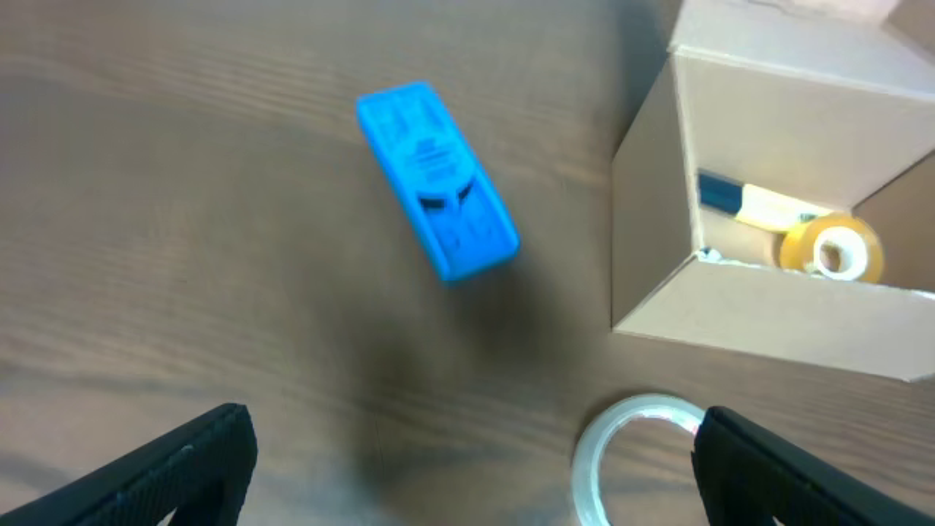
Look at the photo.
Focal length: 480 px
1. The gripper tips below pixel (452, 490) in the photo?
no
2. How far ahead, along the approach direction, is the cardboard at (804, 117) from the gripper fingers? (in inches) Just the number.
9.2
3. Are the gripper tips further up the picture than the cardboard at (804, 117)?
no
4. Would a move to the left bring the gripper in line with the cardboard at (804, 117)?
no
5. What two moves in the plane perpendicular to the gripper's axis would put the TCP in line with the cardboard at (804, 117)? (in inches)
right: 8.2 / up: 1.0
